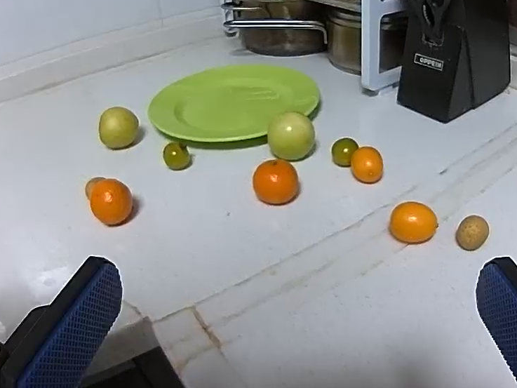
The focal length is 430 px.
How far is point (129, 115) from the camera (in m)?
0.475
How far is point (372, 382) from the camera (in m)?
0.228
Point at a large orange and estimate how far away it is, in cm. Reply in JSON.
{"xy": [276, 181], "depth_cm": 37.3}
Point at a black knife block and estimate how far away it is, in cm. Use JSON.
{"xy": [462, 70], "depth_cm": 48.0}
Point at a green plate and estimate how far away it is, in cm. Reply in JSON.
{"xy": [229, 102], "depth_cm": 57.0}
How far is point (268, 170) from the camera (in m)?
0.379
